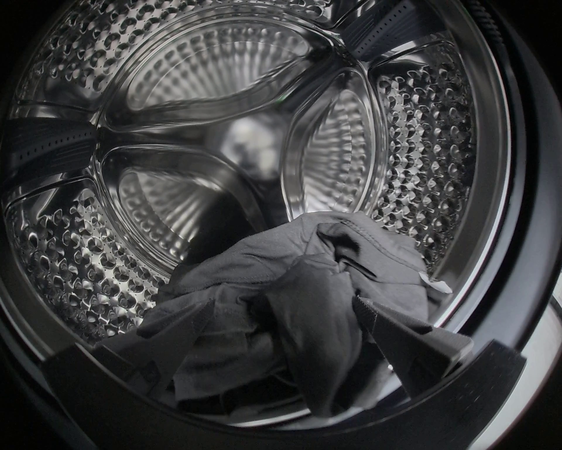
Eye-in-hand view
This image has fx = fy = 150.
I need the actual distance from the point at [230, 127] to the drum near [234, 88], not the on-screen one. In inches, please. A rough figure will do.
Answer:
approx. 2 in
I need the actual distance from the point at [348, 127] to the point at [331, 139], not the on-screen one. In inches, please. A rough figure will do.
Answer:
approx. 2 in
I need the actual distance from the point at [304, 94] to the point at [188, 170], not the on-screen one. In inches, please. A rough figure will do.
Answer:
approx. 8 in
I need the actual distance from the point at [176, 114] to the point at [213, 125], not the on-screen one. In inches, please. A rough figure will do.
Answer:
approx. 2 in
